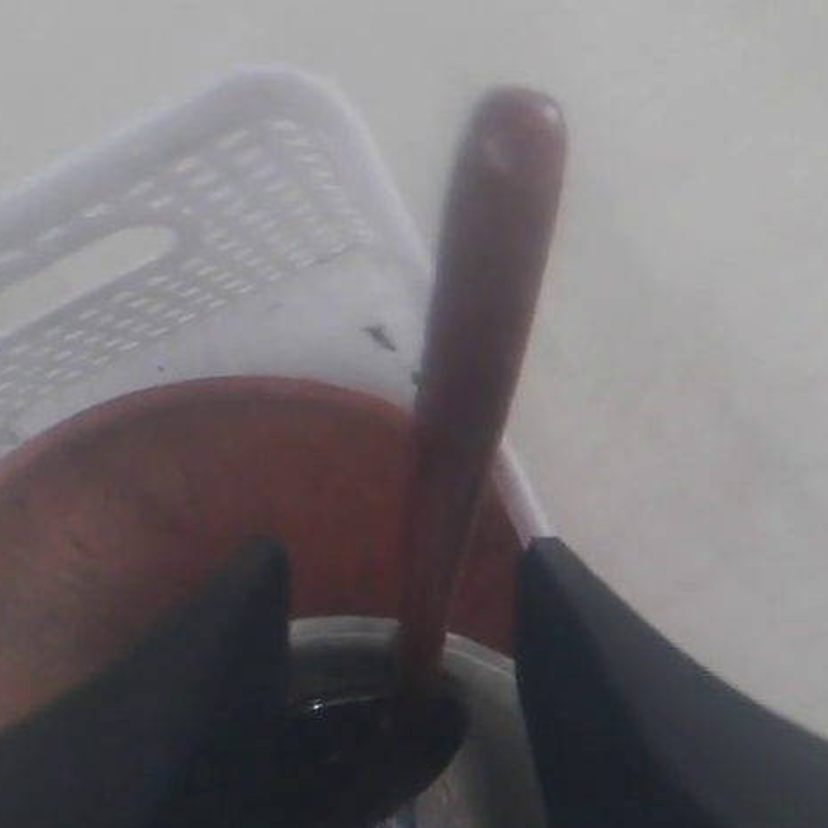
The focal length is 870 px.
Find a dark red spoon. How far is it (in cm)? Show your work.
Location: (466, 391)
Edge pixels: (422, 376), (514, 394)
Size in pixels = sqrt((514 - 422)^2 + (394 - 376)^2) = 94 px
Physical size: about 2.4 cm
Distance from the camera = focal length * physical size / size in pixels = 870 * 2.4 / 94 = 22.2 cm
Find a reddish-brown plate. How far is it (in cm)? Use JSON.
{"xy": [114, 513], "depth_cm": 18.5}
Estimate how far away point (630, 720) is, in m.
0.072
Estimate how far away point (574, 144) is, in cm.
22.0
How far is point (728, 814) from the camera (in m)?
0.055
